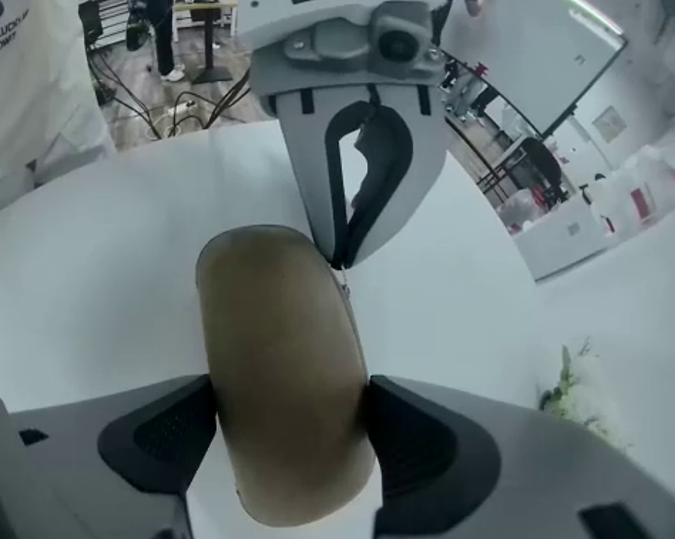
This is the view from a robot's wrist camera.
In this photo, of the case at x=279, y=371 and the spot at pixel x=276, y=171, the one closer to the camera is the case at x=279, y=371.
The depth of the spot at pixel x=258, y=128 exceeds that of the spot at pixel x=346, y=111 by 9.8 cm.
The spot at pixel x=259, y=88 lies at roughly 8.6 cm from the camera.
